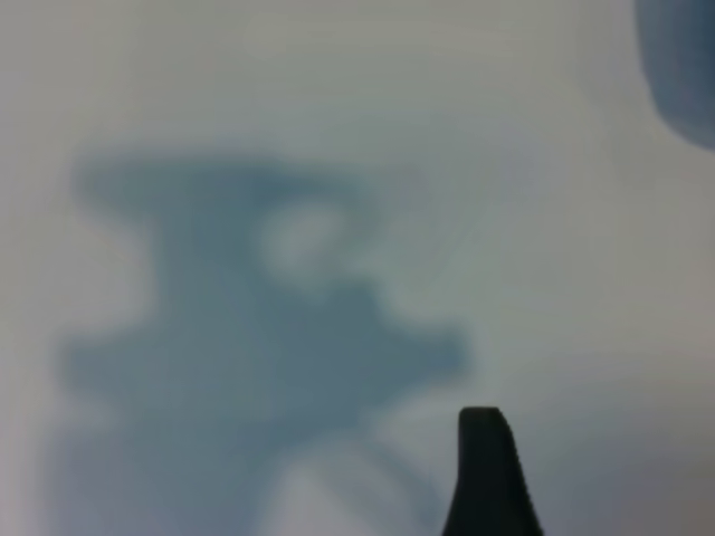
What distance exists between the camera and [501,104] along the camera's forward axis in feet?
0.944

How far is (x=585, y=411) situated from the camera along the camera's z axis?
25.6 centimetres

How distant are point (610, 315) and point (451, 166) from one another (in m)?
0.101

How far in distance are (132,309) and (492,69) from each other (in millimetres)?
208

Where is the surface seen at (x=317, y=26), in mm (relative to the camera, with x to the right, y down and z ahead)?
(-24, -115, 293)

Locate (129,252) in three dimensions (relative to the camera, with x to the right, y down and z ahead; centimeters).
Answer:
(-10.8, 0.0, 26.6)

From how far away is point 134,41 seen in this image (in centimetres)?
28.9

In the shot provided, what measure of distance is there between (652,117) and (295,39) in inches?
7.18

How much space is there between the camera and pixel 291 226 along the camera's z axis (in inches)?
10.67

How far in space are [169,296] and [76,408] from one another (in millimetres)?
60

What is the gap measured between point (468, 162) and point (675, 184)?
3.96 inches

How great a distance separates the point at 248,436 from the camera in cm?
24.8

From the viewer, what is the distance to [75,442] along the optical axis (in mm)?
246

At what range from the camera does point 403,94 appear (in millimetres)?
287

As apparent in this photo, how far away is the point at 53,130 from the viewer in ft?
0.912

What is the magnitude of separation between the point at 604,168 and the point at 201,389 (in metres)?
0.215

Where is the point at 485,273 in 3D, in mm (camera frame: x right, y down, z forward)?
(56, 9, 269)

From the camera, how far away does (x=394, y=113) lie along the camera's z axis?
0.285 m
